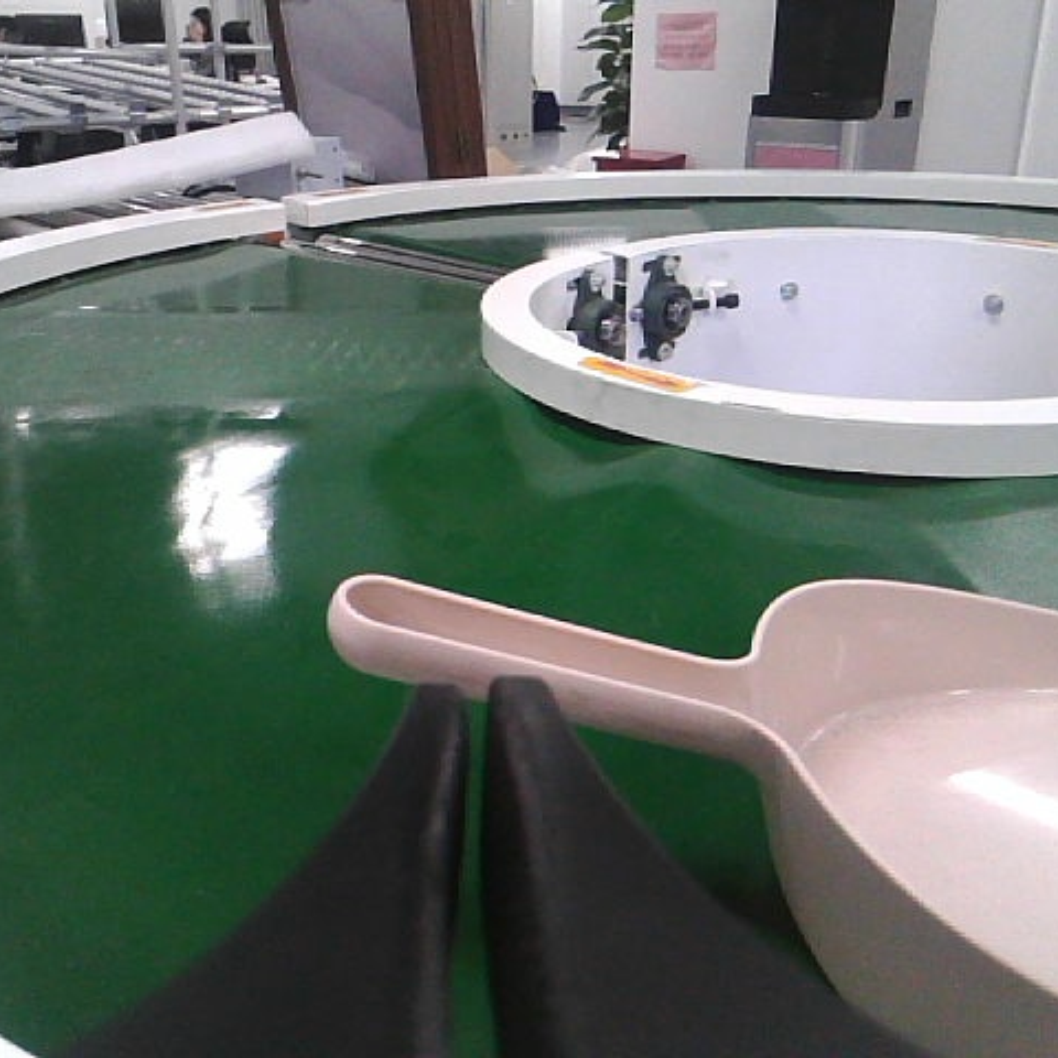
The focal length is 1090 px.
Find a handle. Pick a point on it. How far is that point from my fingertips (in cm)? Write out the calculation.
Where the fingertips would meet: pixel (474, 753), depth ≈ 12.0 cm
Handle: pixel (402, 629), depth ≈ 28.9 cm
Forward = object depth - fingertip depth = 28.9 - 12.0 = 16.9 cm
Right of the fingertips ≈ -1.9 cm
Down from the fingertips ≈ 0.9 cm
Total distance = √(forward² + right² + down²) = √(16.9² + (-1.9)² + 0.9²) = 17.0 cm
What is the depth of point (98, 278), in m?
1.129
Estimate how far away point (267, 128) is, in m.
1.799
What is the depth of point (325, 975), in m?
0.065
